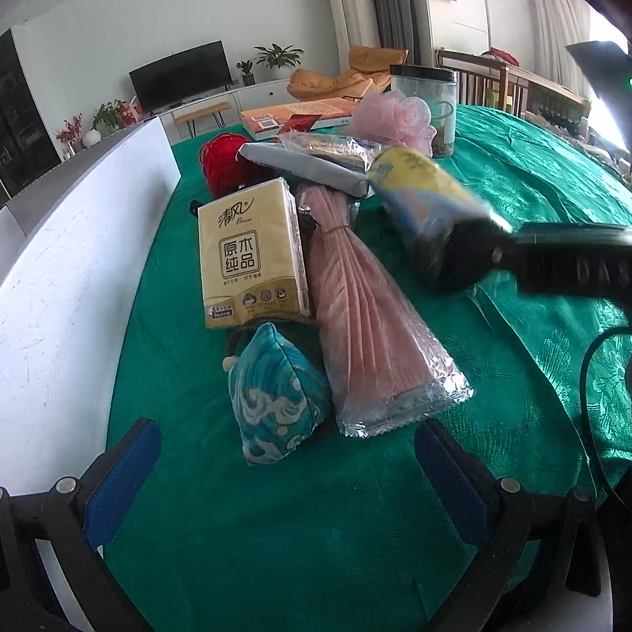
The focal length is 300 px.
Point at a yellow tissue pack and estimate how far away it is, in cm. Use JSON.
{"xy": [251, 253], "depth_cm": 14.5}
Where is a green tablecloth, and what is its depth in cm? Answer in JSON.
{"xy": [282, 535], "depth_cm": 10.2}
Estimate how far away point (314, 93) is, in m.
1.475
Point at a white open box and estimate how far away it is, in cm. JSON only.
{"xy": [39, 302], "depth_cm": 10.6}
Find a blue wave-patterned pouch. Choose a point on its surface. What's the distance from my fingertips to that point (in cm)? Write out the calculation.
Where the fingertips would meet: at (286, 409), depth ≈ 13.1 cm
Blue wave-patterned pouch: at (277, 394), depth ≈ 10.4 cm
Ahead = object depth - fingertip depth = 10.4 - 13.1 = -2.7 cm
Right of the fingertips ≈ -0.3 cm
Down from the fingertips ≈ -1.3 cm
Total distance = √(ahead² + right² + down²) = √((-2.7)² + (-0.3)² + (-1.3)²) = 3.0 cm
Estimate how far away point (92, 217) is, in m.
0.155
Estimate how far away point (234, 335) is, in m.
0.144
